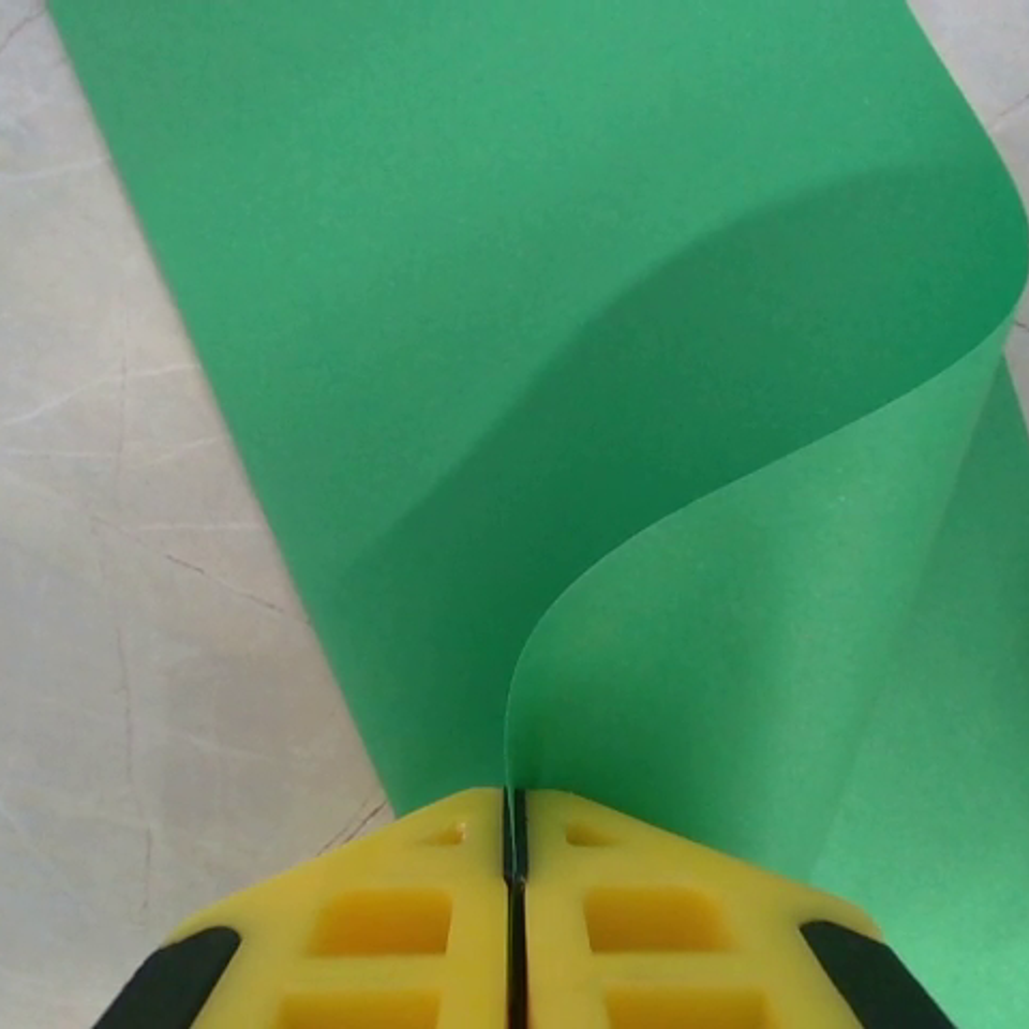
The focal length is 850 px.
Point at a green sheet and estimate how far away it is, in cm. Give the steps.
Pixel: (594, 309)
Edges: (316, 622), (1004, 329)
Apparent span = √((1004 - 316)² + (622 - 329)²) = 748 px
Actual span ≈ 9.5 cm
Depth = focal length · actual span / apparent span = 850 · 9.5 / 748 = 10.8 cm
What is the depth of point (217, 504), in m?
0.096
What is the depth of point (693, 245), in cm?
10.2
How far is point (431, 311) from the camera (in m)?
0.098
